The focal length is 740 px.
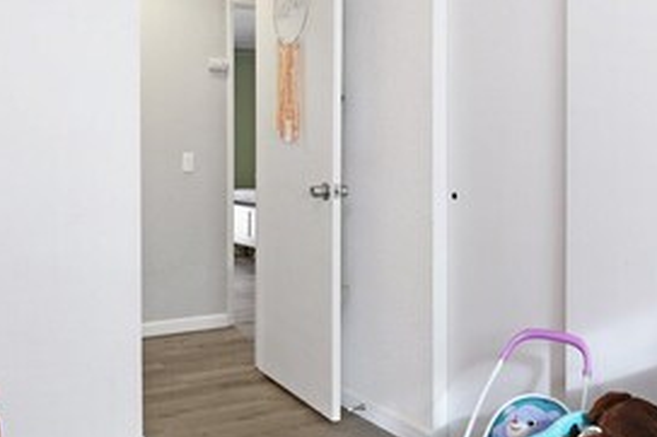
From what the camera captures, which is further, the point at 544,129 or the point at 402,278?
the point at 402,278

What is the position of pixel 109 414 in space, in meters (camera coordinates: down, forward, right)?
(0.70, 2.64, -0.79)

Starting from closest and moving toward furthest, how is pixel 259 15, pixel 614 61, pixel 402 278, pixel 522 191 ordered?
pixel 614 61, pixel 522 191, pixel 402 278, pixel 259 15

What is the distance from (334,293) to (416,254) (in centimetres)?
39

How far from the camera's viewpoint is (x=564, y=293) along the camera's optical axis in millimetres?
2331

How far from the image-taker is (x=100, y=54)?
250 cm

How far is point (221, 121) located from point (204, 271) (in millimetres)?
960

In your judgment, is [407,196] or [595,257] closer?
[595,257]

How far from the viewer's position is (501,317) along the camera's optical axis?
2597 millimetres

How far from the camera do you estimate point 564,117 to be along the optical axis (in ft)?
7.51

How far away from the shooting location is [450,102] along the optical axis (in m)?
2.73

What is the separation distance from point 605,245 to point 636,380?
0.36 meters

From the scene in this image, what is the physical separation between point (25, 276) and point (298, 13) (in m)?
1.64

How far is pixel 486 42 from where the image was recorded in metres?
2.56

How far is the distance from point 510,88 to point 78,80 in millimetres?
1476

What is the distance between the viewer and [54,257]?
2482mm

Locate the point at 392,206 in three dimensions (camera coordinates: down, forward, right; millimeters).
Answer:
(-56, 2989, 246)

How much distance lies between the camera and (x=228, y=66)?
4.58 metres

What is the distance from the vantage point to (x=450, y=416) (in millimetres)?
2827

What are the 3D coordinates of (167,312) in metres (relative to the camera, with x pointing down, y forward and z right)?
(0.57, 4.53, -1.00)

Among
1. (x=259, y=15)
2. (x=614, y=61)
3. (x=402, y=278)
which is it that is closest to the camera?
(x=614, y=61)

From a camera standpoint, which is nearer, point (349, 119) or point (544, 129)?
point (544, 129)

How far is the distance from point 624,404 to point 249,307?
358cm
